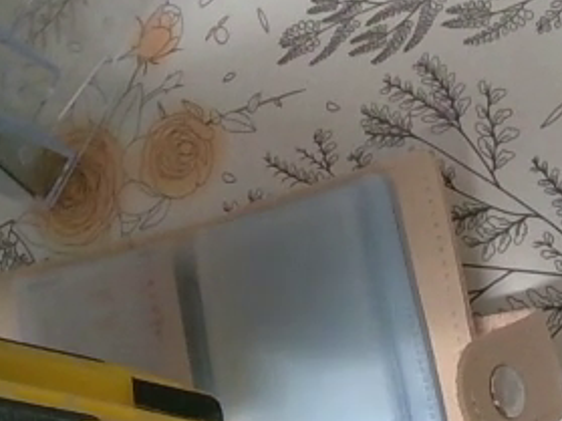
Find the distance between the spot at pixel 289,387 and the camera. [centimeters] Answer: Estimated at 20.6 centimeters.
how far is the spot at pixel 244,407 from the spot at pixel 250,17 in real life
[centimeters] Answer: About 11.1 centimeters apart.
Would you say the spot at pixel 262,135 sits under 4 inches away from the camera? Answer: no
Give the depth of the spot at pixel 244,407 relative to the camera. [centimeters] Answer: Looks like 21.0 centimeters.
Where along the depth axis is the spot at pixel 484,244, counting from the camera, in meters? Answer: Looks like 0.191 meters.
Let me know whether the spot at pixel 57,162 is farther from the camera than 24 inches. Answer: no
